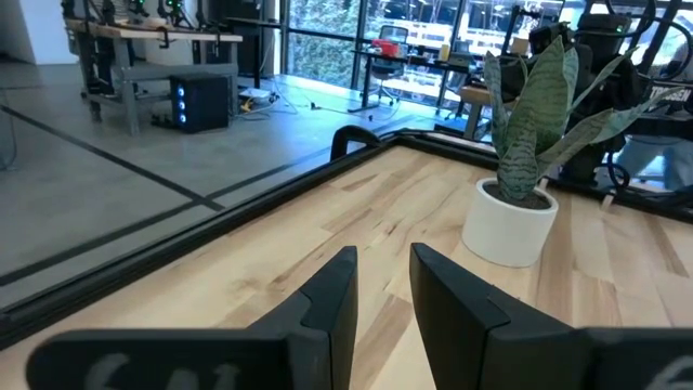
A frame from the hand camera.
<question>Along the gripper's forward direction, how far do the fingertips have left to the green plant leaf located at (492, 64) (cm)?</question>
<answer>32.8</answer>
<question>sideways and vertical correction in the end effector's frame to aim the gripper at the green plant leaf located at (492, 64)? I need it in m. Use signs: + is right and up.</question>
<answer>[+0.150, +0.064]</answer>
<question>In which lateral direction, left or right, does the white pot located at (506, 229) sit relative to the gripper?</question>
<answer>right</answer>
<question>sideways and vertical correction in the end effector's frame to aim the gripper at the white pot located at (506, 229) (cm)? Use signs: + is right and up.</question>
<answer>[+16.3, -10.9]</answer>
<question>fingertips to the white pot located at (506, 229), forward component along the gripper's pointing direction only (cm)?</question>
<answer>25.9</answer>
